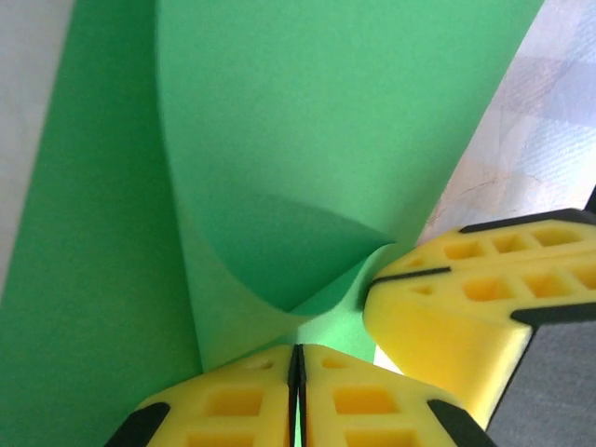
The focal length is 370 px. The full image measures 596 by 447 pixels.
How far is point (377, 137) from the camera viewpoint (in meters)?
0.081

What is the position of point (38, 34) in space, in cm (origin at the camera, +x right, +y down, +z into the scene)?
(-2.7, -2.0, 3.8)

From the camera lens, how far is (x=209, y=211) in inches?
2.39

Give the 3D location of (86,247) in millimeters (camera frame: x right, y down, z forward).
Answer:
(-28, 3, 49)

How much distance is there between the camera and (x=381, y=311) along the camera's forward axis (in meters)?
0.097

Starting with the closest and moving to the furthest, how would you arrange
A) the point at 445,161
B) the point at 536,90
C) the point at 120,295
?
the point at 120,295, the point at 445,161, the point at 536,90

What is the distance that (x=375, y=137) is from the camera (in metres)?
0.081

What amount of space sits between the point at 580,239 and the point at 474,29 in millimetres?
61

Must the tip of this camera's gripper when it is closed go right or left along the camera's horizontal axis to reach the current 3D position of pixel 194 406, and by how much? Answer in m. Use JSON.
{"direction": "left", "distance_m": 0.018}

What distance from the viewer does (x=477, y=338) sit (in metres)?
0.077

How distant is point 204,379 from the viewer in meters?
0.070

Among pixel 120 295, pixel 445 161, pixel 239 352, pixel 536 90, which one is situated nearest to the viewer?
pixel 120 295

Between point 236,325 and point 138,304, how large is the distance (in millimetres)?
24

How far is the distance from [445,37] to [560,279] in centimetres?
6.1

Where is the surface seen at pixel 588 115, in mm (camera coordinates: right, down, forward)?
(150, -56, 184)

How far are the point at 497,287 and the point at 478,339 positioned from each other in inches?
0.75

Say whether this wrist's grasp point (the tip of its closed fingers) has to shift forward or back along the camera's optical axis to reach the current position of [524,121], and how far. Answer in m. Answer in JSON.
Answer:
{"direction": "forward", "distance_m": 0.041}

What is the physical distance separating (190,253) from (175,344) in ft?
0.059

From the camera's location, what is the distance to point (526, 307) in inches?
3.01

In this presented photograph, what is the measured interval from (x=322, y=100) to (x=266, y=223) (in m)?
0.025

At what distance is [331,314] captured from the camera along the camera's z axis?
0.319 feet

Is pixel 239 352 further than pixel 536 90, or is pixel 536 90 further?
pixel 536 90

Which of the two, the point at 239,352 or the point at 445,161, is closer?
the point at 239,352

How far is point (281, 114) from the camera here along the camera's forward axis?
0.204 ft

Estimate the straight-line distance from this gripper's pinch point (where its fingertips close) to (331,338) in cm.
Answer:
1.4

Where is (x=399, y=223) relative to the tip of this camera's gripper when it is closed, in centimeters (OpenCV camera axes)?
(2.9, -3.5, 1.0)
